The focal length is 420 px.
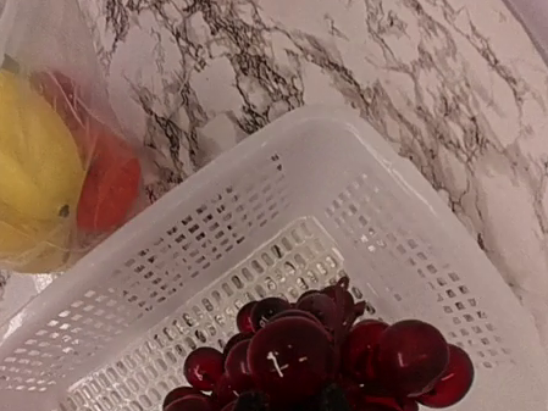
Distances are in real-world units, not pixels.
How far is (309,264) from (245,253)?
0.161 feet

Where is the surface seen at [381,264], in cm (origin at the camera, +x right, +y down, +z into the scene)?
(7.7, 4.2, 29.4)

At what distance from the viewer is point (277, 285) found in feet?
1.032

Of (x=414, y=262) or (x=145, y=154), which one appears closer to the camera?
(x=414, y=262)

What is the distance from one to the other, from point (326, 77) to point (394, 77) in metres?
0.064

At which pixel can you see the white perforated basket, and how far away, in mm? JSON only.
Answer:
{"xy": [140, 311], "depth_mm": 277}

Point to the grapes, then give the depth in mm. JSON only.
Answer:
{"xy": [310, 376], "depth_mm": 86}

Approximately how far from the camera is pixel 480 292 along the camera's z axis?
21.9 cm

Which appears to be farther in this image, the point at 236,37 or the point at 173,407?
the point at 236,37

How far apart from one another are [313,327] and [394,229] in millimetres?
177

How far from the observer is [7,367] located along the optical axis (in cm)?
21.5

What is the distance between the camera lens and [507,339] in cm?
21.7

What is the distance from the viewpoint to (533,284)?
324mm

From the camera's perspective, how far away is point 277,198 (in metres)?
0.281

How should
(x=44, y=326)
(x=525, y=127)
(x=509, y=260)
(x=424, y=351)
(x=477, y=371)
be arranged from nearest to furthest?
(x=424, y=351), (x=44, y=326), (x=477, y=371), (x=509, y=260), (x=525, y=127)

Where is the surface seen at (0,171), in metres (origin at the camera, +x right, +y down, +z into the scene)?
(-0.124, -0.015, 0.163)

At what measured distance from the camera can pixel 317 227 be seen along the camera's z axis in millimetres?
325

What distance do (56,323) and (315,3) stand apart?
1.159 ft

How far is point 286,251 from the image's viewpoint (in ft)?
1.052
